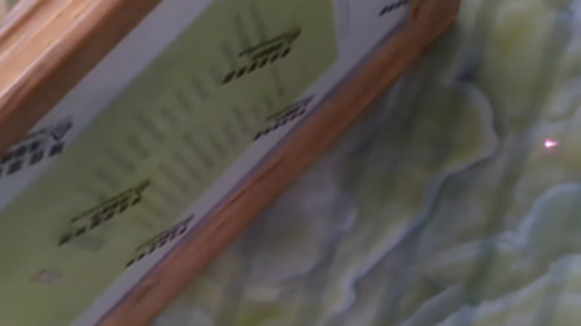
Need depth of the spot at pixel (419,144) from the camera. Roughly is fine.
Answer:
44 centimeters
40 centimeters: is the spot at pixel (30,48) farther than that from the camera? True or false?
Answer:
False
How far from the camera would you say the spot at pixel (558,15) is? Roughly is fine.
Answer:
45 centimeters
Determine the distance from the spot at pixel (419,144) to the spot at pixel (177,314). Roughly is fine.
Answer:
16 centimeters
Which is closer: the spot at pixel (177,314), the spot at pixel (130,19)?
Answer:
The spot at pixel (130,19)
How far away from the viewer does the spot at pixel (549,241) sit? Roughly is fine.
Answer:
45 centimeters
